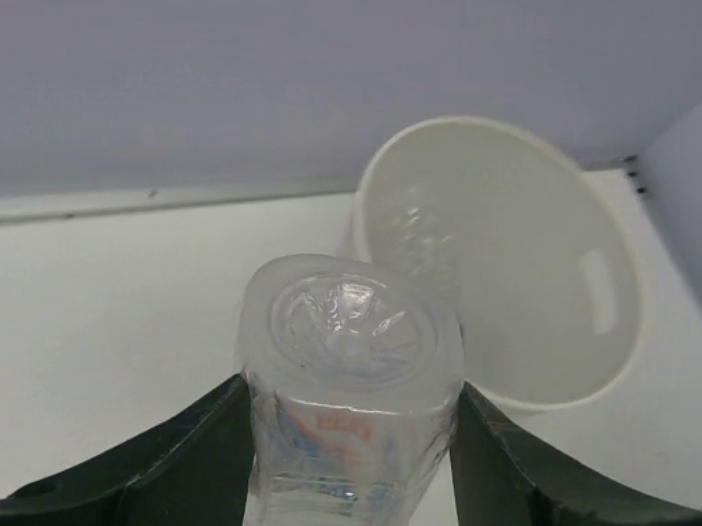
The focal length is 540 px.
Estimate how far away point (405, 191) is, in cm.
36.9
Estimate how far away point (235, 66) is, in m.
0.43
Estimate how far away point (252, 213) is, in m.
0.56
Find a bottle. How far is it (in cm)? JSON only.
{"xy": [353, 360], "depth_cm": 14.1}
